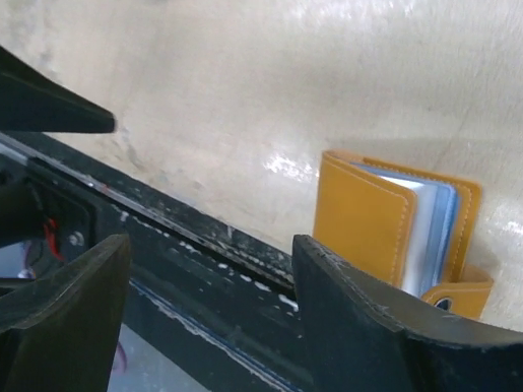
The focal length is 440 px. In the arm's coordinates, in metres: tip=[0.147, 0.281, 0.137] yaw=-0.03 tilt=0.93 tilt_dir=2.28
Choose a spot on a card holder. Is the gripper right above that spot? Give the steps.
Card holder: at (366, 205)
Going straight down, the gripper lands at: (342, 196)
Gap right in the picture ≈ 0.015 m
Gap up in the picture ≈ -0.001 m
Picture right, in the arm's axes = (cos(yaw), sin(yaw)) = (cos(-0.03), sin(-0.03)) = (1.000, -0.030)
Picture up, in the arm's axes = (-sin(yaw), cos(yaw)) = (0.030, 1.000)
Move = gap right × picture right + gap up × picture up = 0.015 × (1.000, -0.030) + (-0.001) × (0.030, 1.000) = (0.015, -0.001) m
New position = tip + move = (0.147, 0.281) + (0.015, -0.001) = (0.162, 0.280) m
Distance to move = √(0.015² + (-0.001)²) = 0.015 m
Lined up (within 0.02 m)? 0.015 < 0.02, so yes
